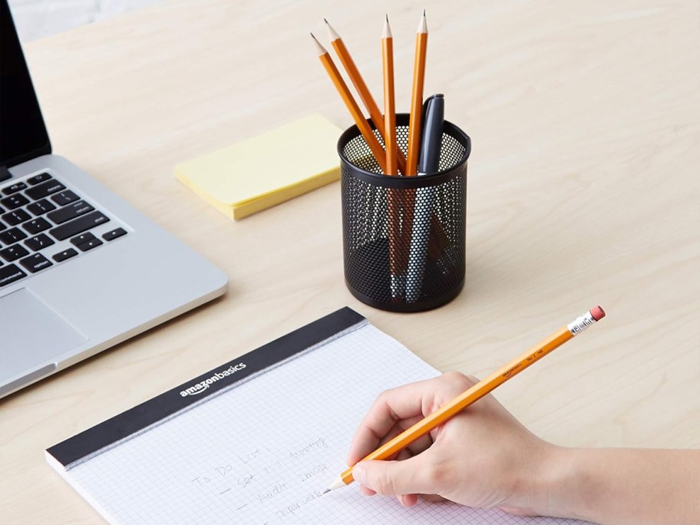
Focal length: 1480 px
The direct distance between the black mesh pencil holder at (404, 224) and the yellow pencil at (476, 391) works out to 14.7 centimeters.
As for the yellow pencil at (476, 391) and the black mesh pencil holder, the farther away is the black mesh pencil holder.
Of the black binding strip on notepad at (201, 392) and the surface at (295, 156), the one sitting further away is the surface at (295, 156).
